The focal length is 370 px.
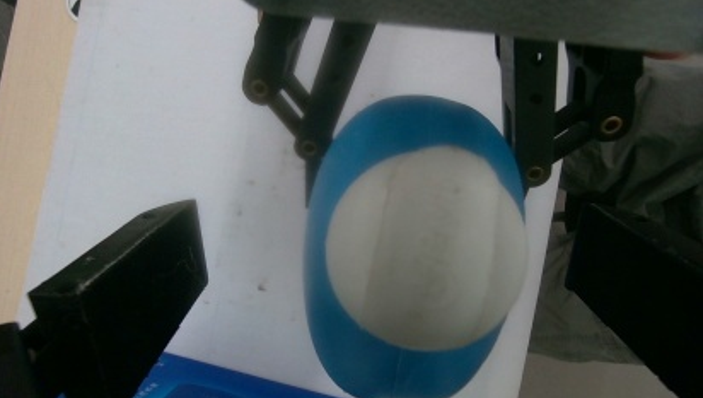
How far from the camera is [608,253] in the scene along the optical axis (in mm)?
94

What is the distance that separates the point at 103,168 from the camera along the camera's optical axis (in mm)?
371

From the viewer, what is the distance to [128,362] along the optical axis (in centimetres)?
7.8

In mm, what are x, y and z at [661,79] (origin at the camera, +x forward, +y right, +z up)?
(424, 354, 137)

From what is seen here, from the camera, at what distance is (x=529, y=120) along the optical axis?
3.35 inches

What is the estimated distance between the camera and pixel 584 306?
1.389 ft

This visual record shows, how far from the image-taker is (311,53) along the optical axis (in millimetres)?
363

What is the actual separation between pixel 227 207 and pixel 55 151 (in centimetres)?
19.4

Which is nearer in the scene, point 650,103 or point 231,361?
point 231,361

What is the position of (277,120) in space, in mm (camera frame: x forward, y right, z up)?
(362, -73, 77)

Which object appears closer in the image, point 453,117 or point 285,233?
point 453,117

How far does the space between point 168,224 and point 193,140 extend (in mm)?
302

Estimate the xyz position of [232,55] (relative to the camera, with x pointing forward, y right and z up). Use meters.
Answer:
(0.368, -0.119, 0.144)

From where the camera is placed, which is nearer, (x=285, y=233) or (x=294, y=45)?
(x=294, y=45)

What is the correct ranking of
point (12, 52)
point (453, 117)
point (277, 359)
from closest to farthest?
point (453, 117)
point (277, 359)
point (12, 52)

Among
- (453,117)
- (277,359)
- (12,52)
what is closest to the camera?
(453,117)

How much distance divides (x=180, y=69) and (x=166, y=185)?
0.119m

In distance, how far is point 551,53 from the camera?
0.252 feet

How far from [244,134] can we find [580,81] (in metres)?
0.322

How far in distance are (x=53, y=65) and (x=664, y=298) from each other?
1.747 ft

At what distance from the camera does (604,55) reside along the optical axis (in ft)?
0.248

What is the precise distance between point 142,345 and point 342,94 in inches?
2.91

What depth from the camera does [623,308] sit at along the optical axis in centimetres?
8.9
